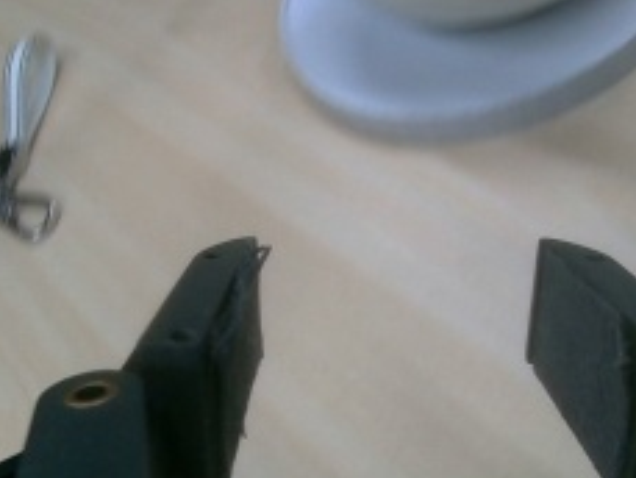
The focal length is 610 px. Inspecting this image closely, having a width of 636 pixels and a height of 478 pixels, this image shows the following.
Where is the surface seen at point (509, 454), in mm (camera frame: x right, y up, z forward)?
(53, -60, 166)

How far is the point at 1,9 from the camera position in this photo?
0.428 m

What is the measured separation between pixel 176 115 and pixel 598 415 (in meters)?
0.253

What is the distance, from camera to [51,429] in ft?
0.204

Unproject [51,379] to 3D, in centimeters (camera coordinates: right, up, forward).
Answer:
(-10.7, -5.6, 24.5)

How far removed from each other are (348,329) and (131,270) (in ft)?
0.340

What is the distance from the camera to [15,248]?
11.55 inches

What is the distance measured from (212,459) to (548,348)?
0.183 feet

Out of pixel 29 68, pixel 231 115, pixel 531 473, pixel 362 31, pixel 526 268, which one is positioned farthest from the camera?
pixel 29 68

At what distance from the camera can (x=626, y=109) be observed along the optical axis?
201 millimetres

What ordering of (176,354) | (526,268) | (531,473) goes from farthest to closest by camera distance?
(526,268) → (531,473) → (176,354)

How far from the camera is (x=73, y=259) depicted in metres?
0.273

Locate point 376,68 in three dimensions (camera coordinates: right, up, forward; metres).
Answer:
(0.023, 0.068, 0.239)

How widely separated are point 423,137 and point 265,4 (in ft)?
0.444

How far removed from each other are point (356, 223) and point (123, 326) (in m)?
0.102

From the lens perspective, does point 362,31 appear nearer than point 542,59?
No

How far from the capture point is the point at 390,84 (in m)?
0.231

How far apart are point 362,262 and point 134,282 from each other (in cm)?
10.0

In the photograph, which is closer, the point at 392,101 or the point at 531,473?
the point at 531,473

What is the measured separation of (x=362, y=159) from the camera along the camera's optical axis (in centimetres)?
23.5

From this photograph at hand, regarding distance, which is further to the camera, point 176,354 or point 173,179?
point 173,179

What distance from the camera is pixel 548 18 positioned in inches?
8.50

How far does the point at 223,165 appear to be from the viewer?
26.4 centimetres
